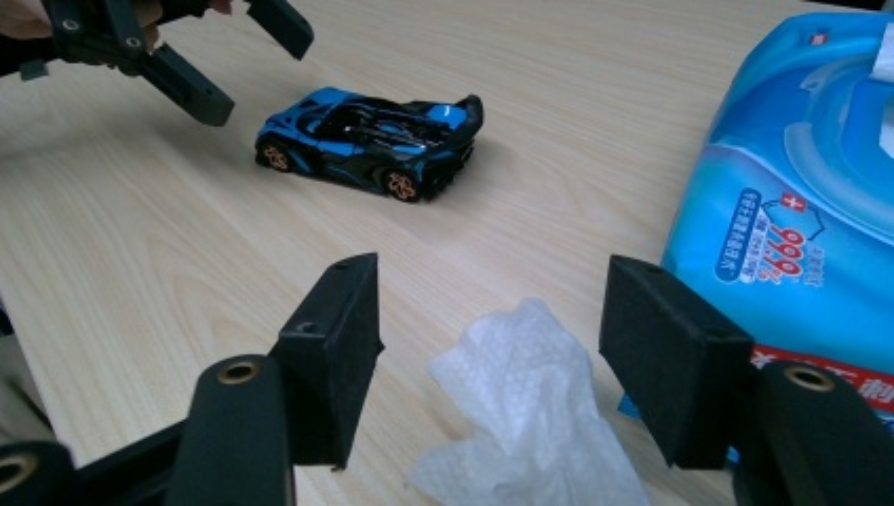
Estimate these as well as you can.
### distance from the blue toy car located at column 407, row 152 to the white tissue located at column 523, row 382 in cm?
13.9cm

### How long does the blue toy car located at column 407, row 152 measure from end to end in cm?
13.2cm

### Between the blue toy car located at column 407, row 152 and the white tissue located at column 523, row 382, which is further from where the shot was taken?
the blue toy car

